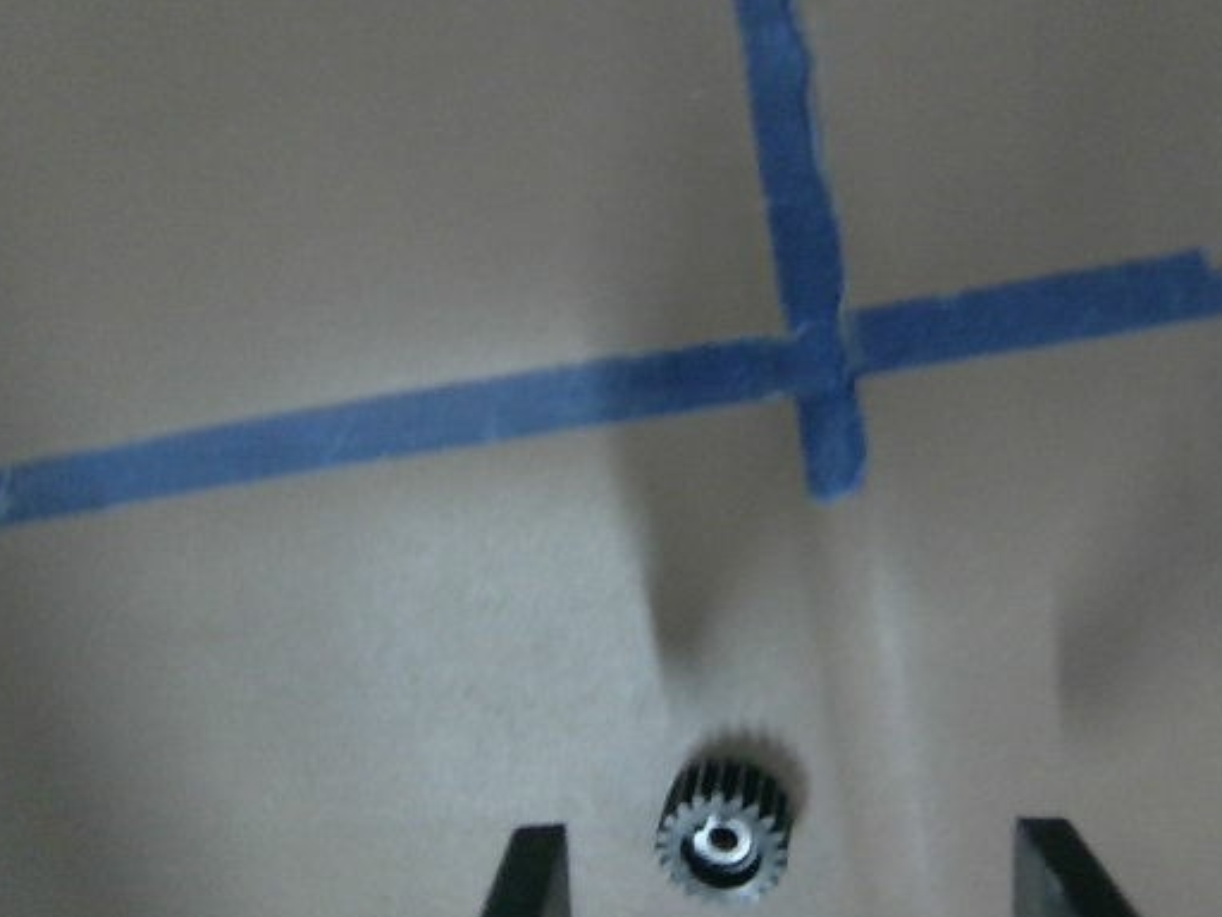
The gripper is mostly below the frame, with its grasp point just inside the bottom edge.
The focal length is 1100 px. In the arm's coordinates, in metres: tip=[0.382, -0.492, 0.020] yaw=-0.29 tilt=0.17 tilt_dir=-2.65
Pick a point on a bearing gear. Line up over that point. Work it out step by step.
Bearing gear: pixel (724, 820)
Spot straight below the gripper: (798, 796)
Gap right in the image ≈ -0.012 m
Gap up in the image ≈ -0.004 m
Image right, in the arm's axes = (cos(yaw), sin(yaw)) = (cos(-0.29), sin(-0.29)) = (0.958, -0.286)
Image up, in the arm's axes = (-sin(yaw), cos(yaw)) = (0.286, 0.958)
Move = gap right * image right + gap up * image up = -0.012 * (0.958, -0.286) + (-0.004) * (0.286, 0.958) = (-0.013, 0.000) m
Target = tip + move = (0.382, -0.492) + (-0.013, 0.000) = (0.369, -0.492) m
Length of the move = sqrt((-0.013)^2 + 0.000^2) = 0.013 m
Already lined up (within 0.02 m)? 0.013 < 0.02, so yes
